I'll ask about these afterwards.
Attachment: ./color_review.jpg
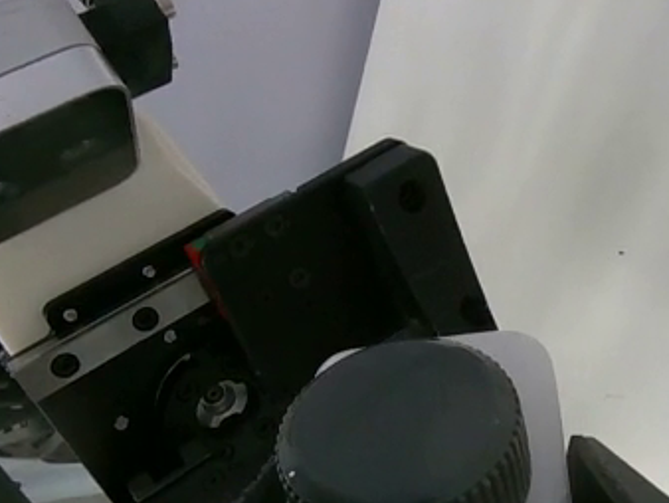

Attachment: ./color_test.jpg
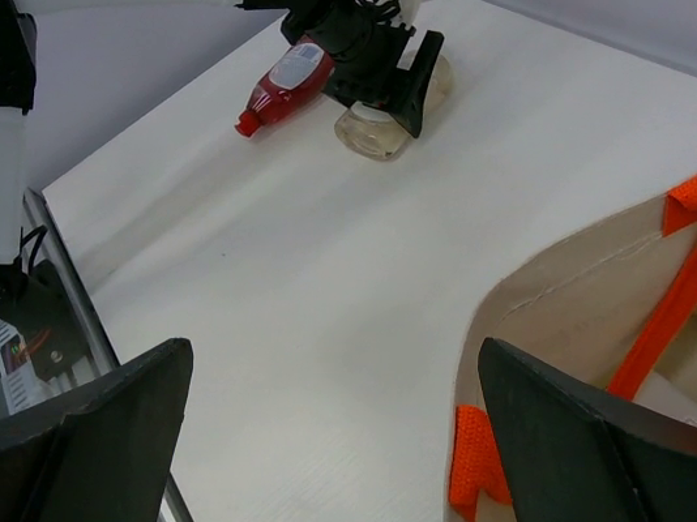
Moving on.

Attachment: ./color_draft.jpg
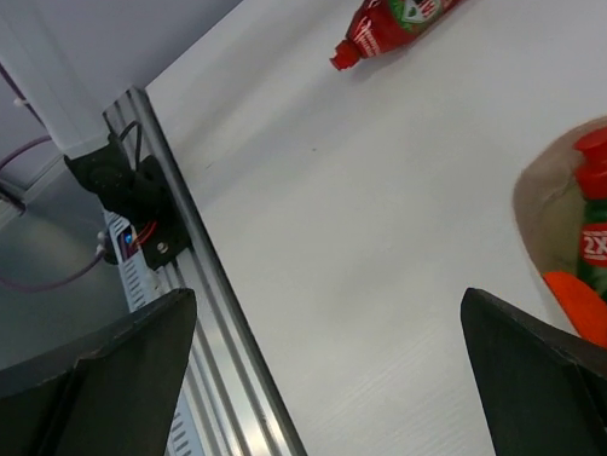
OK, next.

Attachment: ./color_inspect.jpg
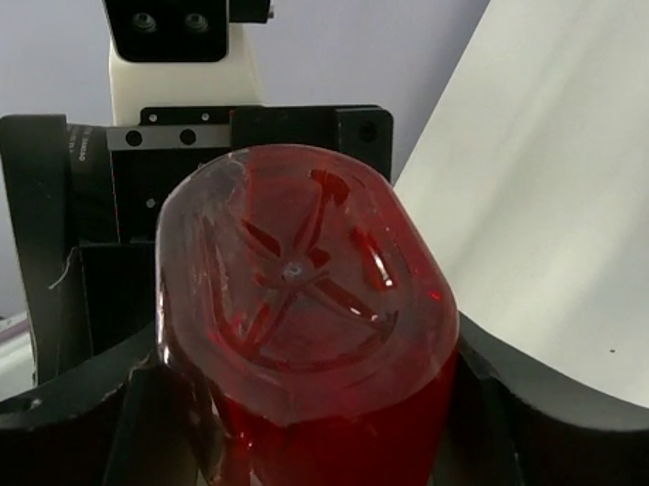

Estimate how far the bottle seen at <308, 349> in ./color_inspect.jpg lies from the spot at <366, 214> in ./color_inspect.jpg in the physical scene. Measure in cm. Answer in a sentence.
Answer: In the real scene, the spot at <366, 214> in ./color_inspect.jpg and the bottle seen at <308, 349> in ./color_inspect.jpg are separated by 3.7 centimeters, point to point.
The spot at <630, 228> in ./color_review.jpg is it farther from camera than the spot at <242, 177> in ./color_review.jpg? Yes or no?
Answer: No
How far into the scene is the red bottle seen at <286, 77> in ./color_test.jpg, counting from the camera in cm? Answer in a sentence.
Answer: Seen from the camera, the red bottle seen at <286, 77> in ./color_test.jpg lies at a depth of 73.0 centimeters.
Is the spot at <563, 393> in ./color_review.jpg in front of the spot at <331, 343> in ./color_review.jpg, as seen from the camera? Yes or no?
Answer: No
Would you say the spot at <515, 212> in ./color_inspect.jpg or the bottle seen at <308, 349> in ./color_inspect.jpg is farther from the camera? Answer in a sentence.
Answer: From the camera's viewpoint, the farther of the spot at <515, 212> in ./color_inspect.jpg and the bottle seen at <308, 349> in ./color_inspect.jpg is the spot at <515, 212> in ./color_inspect.jpg.
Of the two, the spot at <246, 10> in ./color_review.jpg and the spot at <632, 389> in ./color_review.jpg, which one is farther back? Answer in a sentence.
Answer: Of the two, the spot at <246, 10> in ./color_review.jpg and the spot at <632, 389> in ./color_review.jpg, the farther is the spot at <246, 10> in ./color_review.jpg.
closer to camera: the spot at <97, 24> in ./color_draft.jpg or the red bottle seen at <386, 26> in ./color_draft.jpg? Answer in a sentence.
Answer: Between the spot at <97, 24> in ./color_draft.jpg and the red bottle seen at <386, 26> in ./color_draft.jpg, the one that comes first in depth is the red bottle seen at <386, 26> in ./color_draft.jpg.
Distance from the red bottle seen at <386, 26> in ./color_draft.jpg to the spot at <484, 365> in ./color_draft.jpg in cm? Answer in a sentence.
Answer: The Euclidean distance from the spot at <484, 365> in ./color_draft.jpg to the red bottle seen at <386, 26> in ./color_draft.jpg measures 50.7 centimeters.
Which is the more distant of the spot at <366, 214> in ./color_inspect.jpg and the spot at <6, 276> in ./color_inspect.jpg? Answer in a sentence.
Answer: Between the spot at <6, 276> in ./color_inspect.jpg and the spot at <366, 214> in ./color_inspect.jpg, the one that lies farther from the camera is the spot at <6, 276> in ./color_inspect.jpg.
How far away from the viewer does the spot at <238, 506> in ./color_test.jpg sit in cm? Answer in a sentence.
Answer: The z-distance from the camera to the spot at <238, 506> in ./color_test.jpg is 45.2 centimeters.
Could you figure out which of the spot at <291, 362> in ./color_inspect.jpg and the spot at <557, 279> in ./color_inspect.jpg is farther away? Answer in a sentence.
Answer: Comparing the spot at <557, 279> in ./color_inspect.jpg and the spot at <291, 362> in ./color_inspect.jpg, the more distant object is the spot at <557, 279> in ./color_inspect.jpg.
